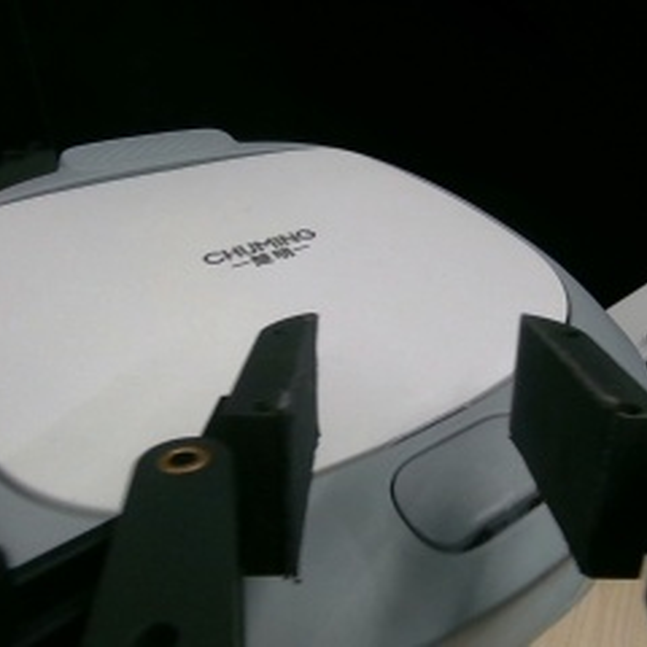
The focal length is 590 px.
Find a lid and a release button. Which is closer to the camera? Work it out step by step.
Lid: pixel (225, 311), depth ≈ 15.8 cm
Release button: pixel (467, 467), depth ≈ 12.2 cm
Compare the depths: 12.2 < 15.8
Answer: release button
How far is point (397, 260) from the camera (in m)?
0.19
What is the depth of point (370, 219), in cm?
20.6
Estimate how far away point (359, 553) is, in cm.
10.6
